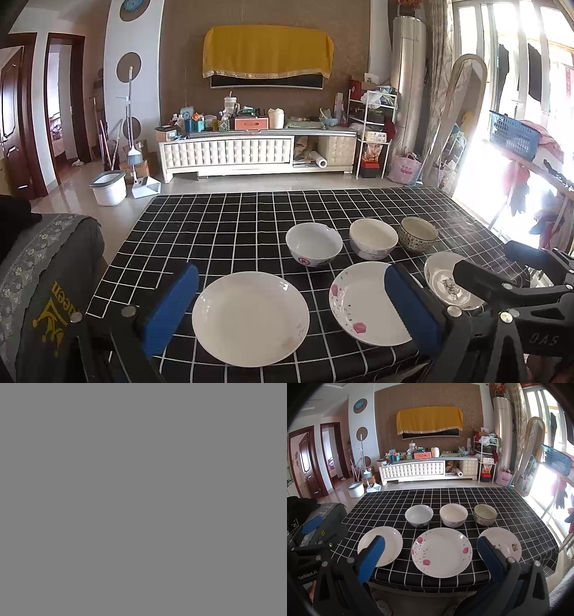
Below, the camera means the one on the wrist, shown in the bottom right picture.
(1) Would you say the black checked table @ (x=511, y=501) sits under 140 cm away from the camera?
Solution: yes
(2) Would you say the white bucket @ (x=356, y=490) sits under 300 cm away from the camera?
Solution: yes
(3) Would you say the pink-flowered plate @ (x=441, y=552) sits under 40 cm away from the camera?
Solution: yes
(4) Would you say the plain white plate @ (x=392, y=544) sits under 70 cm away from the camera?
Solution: yes
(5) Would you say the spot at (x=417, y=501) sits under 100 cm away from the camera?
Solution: yes
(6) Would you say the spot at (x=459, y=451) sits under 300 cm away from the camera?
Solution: yes
